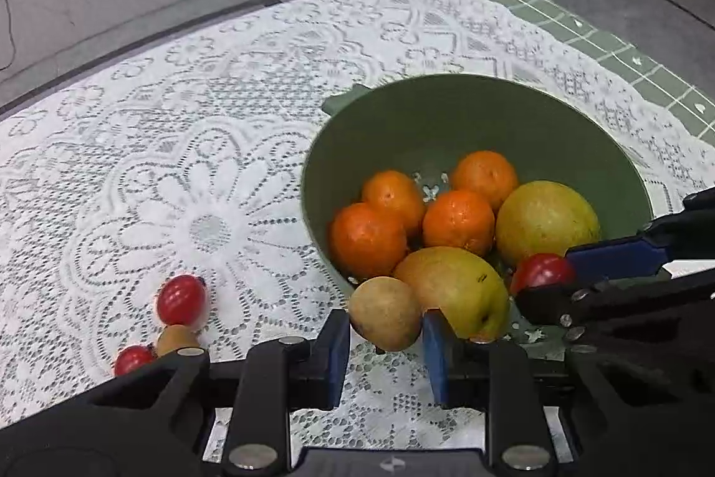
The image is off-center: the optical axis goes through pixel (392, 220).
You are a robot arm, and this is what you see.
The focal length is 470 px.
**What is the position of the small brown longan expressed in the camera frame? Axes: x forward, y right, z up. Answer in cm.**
[15.3, -0.2, -3.4]

